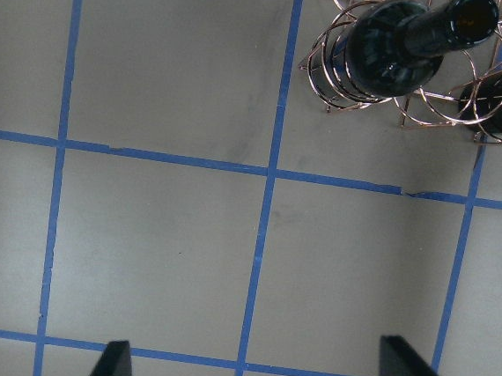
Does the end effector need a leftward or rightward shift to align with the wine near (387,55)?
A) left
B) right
B
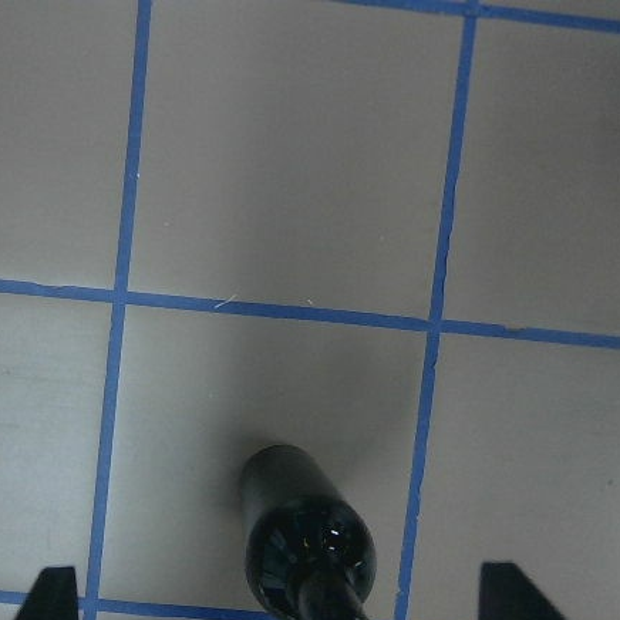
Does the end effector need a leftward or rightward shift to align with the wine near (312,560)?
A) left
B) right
B
